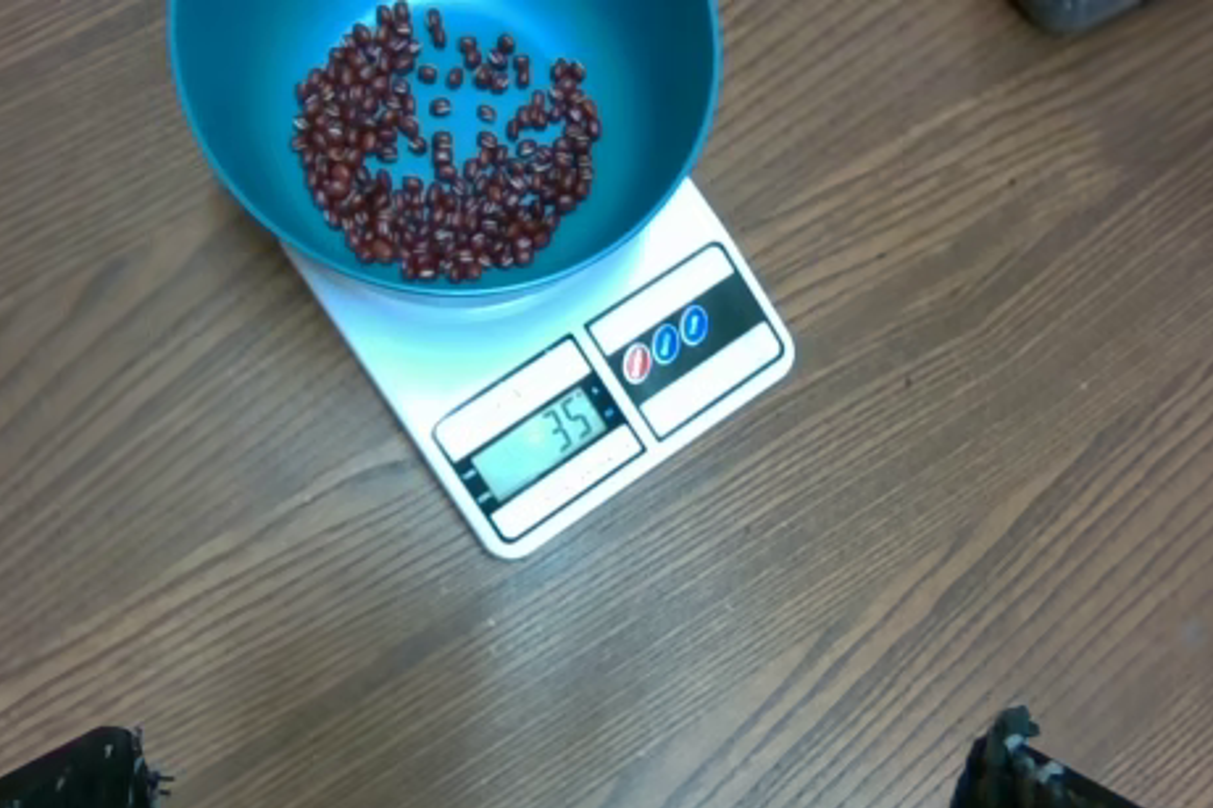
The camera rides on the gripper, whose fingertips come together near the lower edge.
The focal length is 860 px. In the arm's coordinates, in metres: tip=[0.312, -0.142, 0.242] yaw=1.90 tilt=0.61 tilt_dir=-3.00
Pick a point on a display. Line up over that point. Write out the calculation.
Display: pixel (561, 430)
Going straight down, the gripper lands at: (486, 645)
Error right in the image ≈ 0.028 m
Error up in the image ≈ 0.084 m
Image right, in the arm's axes = (cos(yaw), sin(yaw)) = (cos(1.90), sin(1.90)) = (-0.323, 0.946)
Image up, in the arm's axes = (-sin(yaw), cos(yaw)) = (-0.946, -0.323)
Move = error right · image right + error up · image up = 0.028 · (-0.323, 0.946) + 0.084 · (-0.946, -0.323) = (-0.089, -0.001) m
Goal = tip + move = (0.312, -0.142) + (-0.089, -0.001) = (0.223, -0.143) m
Distance to move = √((-0.089)² + (-0.001)²) = 0.089 m
Lined up before the move (within 0.02 m)? 0.089 ≥ 0.02, so no
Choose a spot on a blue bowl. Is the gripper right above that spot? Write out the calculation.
Blue bowl: pixel (246, 43)
Going straight down, the gripper lands at: (486, 645)
Error right in the image ≈ -0.087 m
Error up in the image ≈ 0.202 m
Image right, in the arm's axes = (cos(yaw), sin(yaw)) = (cos(1.90), sin(1.90)) = (-0.323, 0.946)
Image up, in the arm's axes = (-sin(yaw), cos(yaw)) = (-0.946, -0.323)
Move = error right · image right + error up · image up = -0.087 · (-0.323, 0.946) + 0.202 · (-0.946, -0.323) = (-0.163, -0.148) m
Goal = tip + move = (0.312, -0.142) + (-0.163, -0.148) = (0.149, -0.290) m
Distance to move = √((-0.163)² + (-0.148)²) = 0.220 m
Lined up (within 0.02 m)? 0.220 ≥ 0.02, so no
